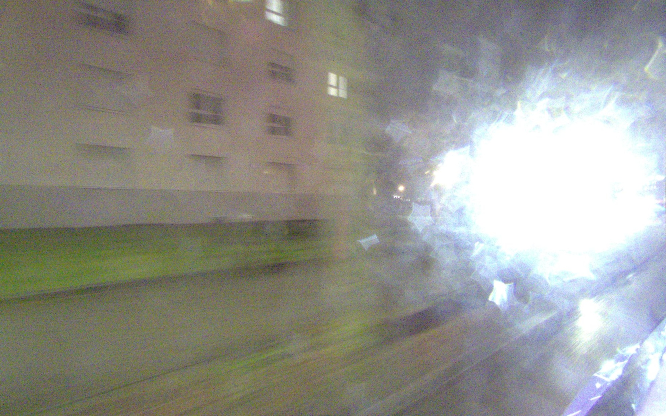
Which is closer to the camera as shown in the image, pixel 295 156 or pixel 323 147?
pixel 295 156

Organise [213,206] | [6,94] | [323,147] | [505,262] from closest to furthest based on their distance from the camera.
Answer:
[505,262] < [6,94] < [213,206] < [323,147]

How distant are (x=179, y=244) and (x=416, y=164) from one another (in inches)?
1880

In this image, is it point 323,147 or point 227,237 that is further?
point 323,147

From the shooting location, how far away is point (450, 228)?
5.32 meters

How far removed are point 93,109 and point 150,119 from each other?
183 cm

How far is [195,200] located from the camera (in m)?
14.6

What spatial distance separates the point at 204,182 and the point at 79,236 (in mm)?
6132

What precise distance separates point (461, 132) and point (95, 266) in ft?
209

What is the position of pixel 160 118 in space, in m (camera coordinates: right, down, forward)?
(-6.67, -3.26, 13.64)

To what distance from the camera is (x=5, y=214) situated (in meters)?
10.8

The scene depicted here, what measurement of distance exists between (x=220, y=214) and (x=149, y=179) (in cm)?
318

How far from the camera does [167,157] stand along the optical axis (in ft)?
45.4

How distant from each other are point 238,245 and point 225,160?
790 cm

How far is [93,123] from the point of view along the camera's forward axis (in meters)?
12.2

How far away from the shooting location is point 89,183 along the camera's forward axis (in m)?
12.2

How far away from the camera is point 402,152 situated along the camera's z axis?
181 feet

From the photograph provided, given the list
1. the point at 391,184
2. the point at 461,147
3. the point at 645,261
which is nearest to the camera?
the point at 645,261

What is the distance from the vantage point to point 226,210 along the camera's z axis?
50.9 ft

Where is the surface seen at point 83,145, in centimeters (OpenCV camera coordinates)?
(-863, -199, 1211)

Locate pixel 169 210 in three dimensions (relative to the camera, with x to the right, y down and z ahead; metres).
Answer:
(-6.44, 0.25, 13.90)

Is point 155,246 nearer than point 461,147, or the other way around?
point 155,246

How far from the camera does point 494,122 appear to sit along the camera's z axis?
448 cm
